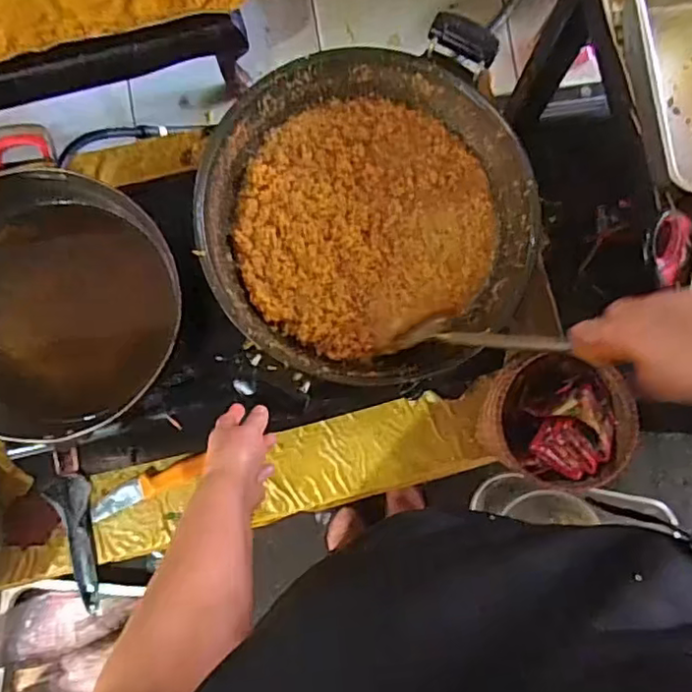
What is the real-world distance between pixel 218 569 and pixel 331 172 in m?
0.51

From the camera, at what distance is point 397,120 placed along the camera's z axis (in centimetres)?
77.7

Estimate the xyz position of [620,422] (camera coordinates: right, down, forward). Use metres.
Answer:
(0.381, 0.106, 0.843)

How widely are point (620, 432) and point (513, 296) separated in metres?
0.27

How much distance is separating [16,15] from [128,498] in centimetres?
63.6

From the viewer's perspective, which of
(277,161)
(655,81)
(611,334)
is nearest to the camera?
(611,334)

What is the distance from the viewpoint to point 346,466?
0.92 m

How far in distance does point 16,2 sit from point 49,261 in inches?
11.47

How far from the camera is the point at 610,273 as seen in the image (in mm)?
1073

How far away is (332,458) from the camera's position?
3.020ft

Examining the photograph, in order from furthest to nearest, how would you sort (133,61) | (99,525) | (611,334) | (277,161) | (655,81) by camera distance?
1. (133,61)
2. (99,525)
3. (277,161)
4. (655,81)
5. (611,334)

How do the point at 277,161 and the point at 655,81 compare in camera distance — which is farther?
the point at 277,161

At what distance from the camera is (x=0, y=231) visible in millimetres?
776

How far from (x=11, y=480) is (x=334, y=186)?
62.2cm

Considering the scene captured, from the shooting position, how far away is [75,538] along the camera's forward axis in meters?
0.70

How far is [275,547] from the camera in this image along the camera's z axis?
1.20 meters

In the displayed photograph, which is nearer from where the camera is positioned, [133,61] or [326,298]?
[326,298]

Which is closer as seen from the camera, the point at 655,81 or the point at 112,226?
the point at 655,81

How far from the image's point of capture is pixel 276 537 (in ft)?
3.95

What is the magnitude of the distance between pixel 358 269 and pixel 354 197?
9.4 centimetres

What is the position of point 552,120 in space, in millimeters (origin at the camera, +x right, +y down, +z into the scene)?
(385, -420, 1129)

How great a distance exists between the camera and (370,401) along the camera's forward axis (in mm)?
895

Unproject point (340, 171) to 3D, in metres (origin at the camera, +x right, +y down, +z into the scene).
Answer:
(-0.007, -0.221, 0.768)
